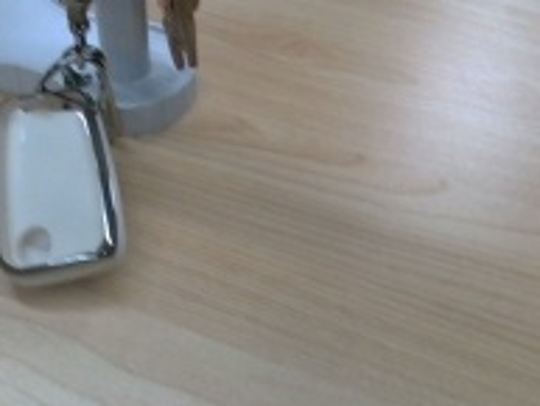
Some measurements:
The white key fob at (x=57, y=189) sits 7.6 inches from the camera.
The distance from the camera to the spot at pixel (x=530, y=37) is 12.2 inches.
In this image, the depth of the spot at pixel (x=51, y=247) is roughly 7.3 inches.
Seen from the camera, the spot at pixel (x=479, y=133) lies at a depth of 10.2 inches.
The scene depth at the spot at pixel (x=20, y=133) is 7.9 inches.
